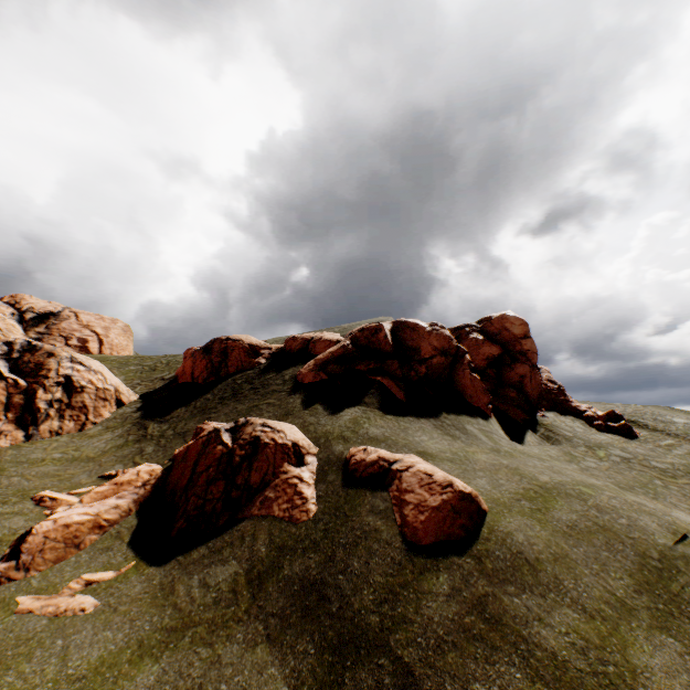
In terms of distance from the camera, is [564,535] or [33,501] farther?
[33,501]

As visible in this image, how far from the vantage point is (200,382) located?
25.0m

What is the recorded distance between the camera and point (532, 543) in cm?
970

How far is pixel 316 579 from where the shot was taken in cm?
926

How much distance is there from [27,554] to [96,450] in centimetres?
842

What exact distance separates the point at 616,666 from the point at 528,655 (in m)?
1.85

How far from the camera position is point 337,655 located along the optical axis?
759cm

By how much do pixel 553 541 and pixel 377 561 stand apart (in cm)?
515

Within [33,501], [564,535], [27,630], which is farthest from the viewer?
[33,501]

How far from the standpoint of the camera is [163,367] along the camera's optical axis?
33.7 meters

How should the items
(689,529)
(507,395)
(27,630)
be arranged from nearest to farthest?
(27,630)
(689,529)
(507,395)

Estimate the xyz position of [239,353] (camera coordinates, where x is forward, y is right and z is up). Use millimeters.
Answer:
(25666, -7684, -716)

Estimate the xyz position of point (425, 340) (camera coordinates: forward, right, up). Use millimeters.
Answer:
(21009, 4805, 202)

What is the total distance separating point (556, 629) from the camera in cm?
776

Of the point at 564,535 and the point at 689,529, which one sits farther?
the point at 689,529

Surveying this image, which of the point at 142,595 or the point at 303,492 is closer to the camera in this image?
the point at 142,595

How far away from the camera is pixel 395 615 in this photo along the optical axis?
807cm

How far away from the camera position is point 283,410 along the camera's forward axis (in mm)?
17847

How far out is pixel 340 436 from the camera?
1480cm

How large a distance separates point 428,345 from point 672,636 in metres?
14.6

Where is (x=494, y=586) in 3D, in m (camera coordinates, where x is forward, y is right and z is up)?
(8.53, 3.63, -5.91)

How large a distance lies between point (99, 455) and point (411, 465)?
15558mm

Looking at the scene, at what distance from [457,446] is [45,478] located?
18.0 metres
